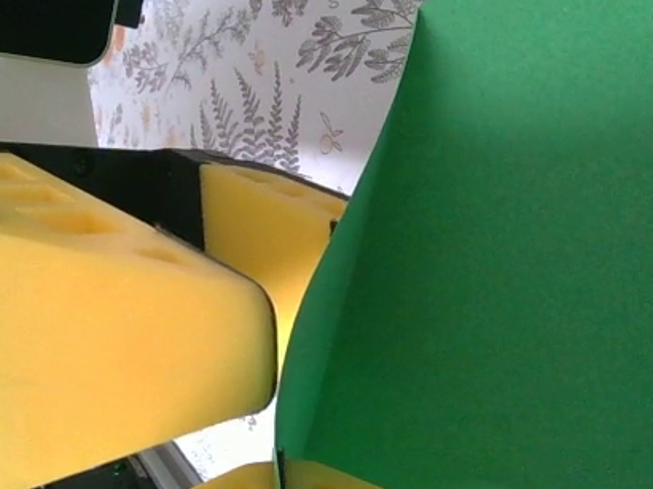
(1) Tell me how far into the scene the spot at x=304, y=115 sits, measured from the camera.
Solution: 265 mm
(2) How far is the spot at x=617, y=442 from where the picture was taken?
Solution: 133 mm
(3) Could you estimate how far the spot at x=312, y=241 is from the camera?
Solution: 122 mm
